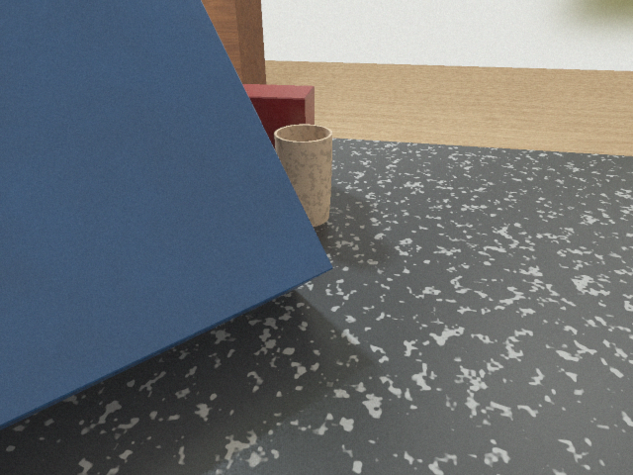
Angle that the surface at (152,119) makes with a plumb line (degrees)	45
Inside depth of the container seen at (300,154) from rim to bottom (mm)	58
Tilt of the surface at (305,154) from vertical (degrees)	0
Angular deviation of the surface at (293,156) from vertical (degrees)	0
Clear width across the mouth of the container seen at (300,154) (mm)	35
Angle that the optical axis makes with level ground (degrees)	31
